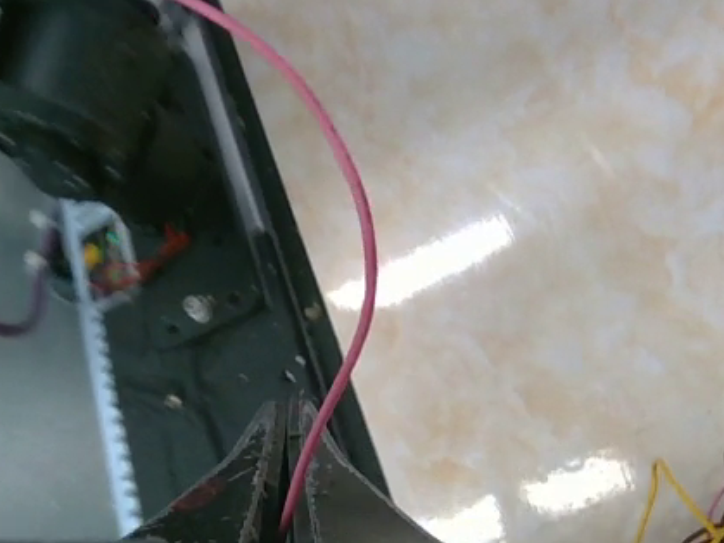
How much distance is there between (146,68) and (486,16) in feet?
0.627

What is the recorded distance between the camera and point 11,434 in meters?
0.392

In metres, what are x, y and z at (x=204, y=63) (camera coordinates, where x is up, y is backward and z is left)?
(0.134, -0.441, 0.102)

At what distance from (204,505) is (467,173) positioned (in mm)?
295

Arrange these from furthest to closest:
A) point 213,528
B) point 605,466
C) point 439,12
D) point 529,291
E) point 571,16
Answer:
point 439,12
point 571,16
point 529,291
point 605,466
point 213,528

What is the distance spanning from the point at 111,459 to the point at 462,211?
234 millimetres

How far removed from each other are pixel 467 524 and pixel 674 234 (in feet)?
0.525

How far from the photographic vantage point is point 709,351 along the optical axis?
0.295 meters

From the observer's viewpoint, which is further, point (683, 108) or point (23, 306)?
point (23, 306)

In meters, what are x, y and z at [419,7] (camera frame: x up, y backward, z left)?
(0.151, -0.406, -0.032)

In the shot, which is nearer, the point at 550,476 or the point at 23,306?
the point at 550,476

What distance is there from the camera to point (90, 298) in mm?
406

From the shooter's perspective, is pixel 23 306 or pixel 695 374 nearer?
pixel 695 374

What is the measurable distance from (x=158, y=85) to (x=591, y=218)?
213 millimetres

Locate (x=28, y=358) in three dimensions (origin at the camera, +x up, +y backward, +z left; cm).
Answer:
(-5.5, -40.8, 21.1)

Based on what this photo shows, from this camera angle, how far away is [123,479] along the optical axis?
0.355 m

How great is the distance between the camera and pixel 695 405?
289 millimetres

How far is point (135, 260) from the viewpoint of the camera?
1.307 feet

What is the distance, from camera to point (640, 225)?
32.3 cm

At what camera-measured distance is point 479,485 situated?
0.304m

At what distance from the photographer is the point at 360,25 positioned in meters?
0.416

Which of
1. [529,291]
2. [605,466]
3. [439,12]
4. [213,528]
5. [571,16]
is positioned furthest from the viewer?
[439,12]

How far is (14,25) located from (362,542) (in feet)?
0.968
